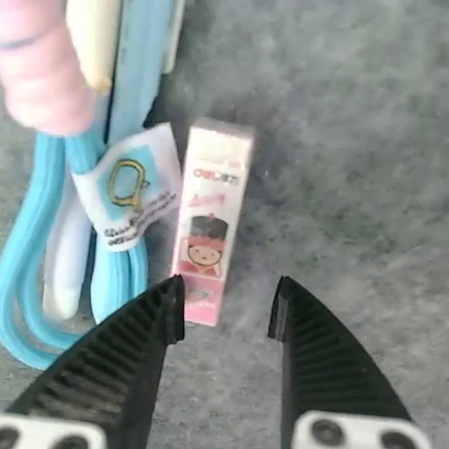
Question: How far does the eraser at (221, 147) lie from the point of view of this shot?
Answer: About 0.113 m from the camera.

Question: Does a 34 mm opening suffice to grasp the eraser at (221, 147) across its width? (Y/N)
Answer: Y

